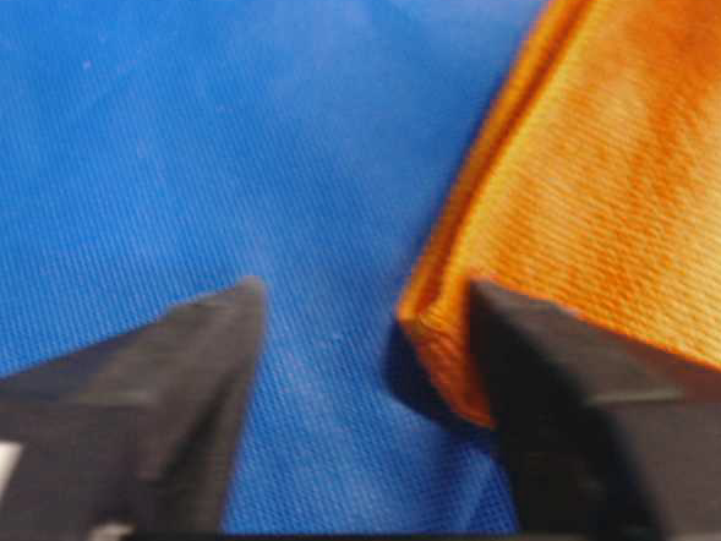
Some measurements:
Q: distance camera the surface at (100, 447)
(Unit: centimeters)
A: 8.8
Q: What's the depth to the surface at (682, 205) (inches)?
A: 6.7
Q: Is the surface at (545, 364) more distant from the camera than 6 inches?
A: no
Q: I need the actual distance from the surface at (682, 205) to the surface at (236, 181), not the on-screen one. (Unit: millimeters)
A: 98
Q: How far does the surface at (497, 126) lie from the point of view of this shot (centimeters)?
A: 17.8
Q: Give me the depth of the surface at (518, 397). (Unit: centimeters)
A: 13.8
